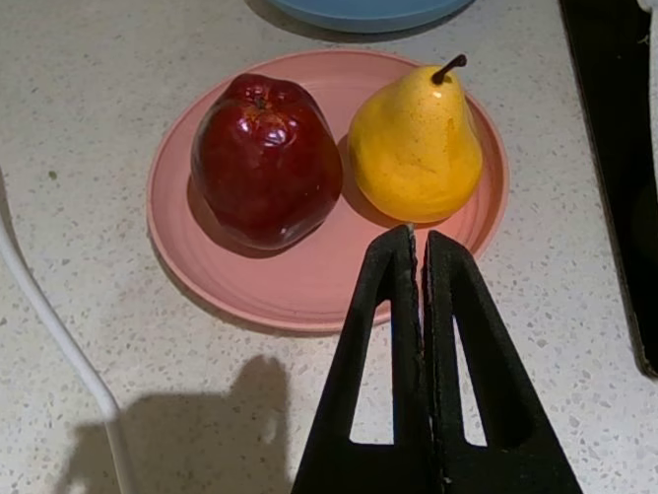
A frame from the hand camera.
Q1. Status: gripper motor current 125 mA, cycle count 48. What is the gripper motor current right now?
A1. 125 mA

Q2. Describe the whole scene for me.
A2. A pink plate with a red apple and a yellow pear sits on a pale speckled countertop, with part of a blue dish visible behind it. A black two-fingered gripper comes in from the bottom of the view. A white cable runs along the left side, and there is a dark area at the right edge.

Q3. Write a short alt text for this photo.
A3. A black gripper reaches toward a pink plate holding a red apple and a yellow pear on a speckled countertop.

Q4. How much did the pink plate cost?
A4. I can't tell what the plate cost from the photo.

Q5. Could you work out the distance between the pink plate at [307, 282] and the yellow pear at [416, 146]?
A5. approx. 8.8 centimeters

